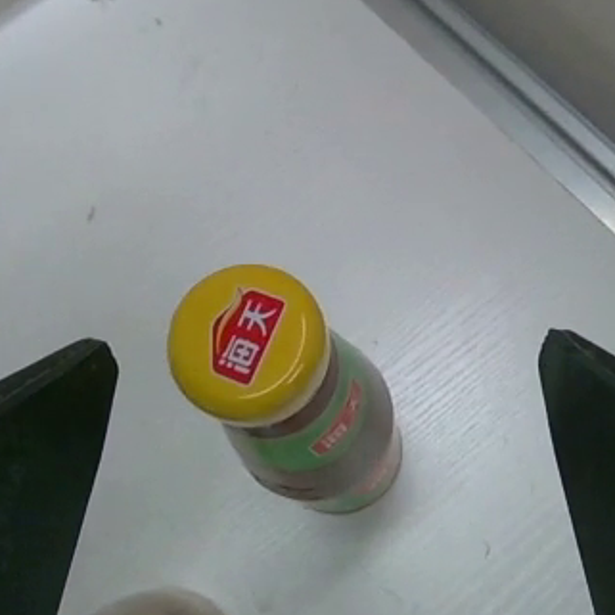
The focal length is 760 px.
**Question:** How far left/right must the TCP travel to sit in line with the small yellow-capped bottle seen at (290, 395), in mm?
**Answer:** 7 mm left

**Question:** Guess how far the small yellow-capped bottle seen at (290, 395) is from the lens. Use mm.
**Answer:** 151 mm

